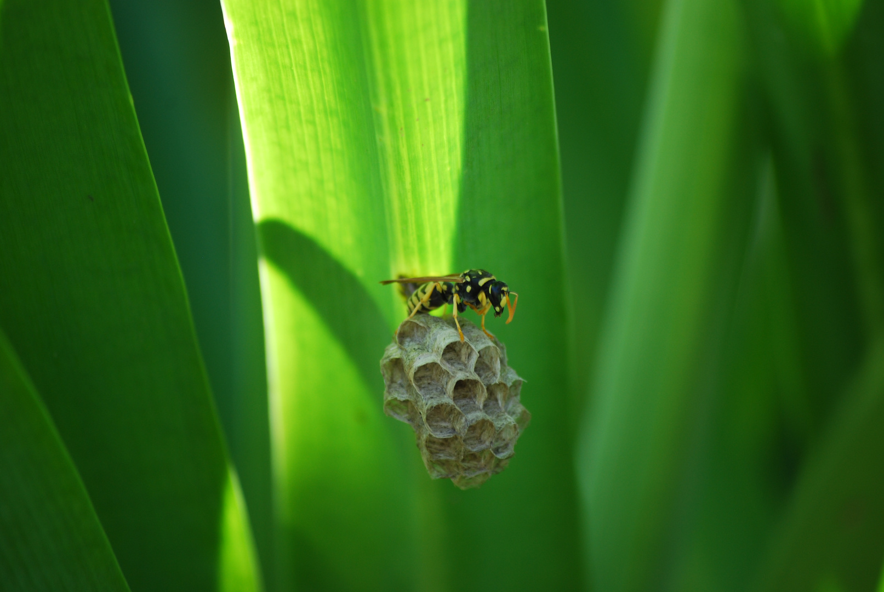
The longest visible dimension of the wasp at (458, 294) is 1.8 centimetres.
